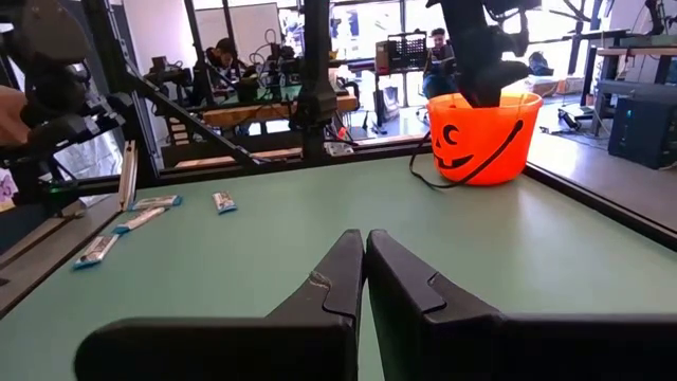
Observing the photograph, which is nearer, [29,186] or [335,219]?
[335,219]

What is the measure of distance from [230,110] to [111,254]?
1.554 metres

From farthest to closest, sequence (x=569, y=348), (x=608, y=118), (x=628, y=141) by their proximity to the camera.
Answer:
(x=608, y=118) → (x=628, y=141) → (x=569, y=348)

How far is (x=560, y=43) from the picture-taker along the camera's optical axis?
13.658 feet

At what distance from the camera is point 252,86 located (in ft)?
6.625

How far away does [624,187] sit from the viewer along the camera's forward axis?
8.369ft

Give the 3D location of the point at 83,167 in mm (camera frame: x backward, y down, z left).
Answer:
(-2989, -200, 2235)

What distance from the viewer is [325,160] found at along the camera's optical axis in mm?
767

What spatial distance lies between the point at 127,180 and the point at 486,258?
66.1 centimetres

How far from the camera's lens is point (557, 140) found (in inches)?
146.60

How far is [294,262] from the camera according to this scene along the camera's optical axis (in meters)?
0.425

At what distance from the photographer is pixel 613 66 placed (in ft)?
11.598

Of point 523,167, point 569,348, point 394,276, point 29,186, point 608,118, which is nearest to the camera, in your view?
point 569,348

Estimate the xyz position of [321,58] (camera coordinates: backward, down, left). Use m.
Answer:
(-0.664, -0.255, 0.032)

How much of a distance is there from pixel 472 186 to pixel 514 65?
203 millimetres

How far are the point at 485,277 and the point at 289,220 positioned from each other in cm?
29.1

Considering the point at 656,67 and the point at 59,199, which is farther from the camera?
the point at 656,67

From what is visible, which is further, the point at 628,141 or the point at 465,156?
the point at 628,141

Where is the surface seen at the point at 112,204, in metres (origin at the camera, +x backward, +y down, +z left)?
(-0.674, 0.028, 0.444)

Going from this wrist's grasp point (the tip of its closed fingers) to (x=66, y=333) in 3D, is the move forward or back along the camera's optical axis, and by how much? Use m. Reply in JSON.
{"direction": "forward", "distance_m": 0.233}

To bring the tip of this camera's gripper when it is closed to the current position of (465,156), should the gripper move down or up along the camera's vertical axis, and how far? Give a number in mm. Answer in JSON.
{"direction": "up", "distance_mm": 75}

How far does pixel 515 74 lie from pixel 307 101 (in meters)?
0.383

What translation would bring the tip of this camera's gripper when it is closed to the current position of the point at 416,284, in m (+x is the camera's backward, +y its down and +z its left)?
(0.039, 0.001, -0.005)

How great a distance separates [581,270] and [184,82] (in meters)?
2.132

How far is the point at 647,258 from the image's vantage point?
36.5 centimetres

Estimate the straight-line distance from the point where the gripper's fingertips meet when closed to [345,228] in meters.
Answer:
0.387

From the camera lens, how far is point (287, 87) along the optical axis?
202.4 centimetres
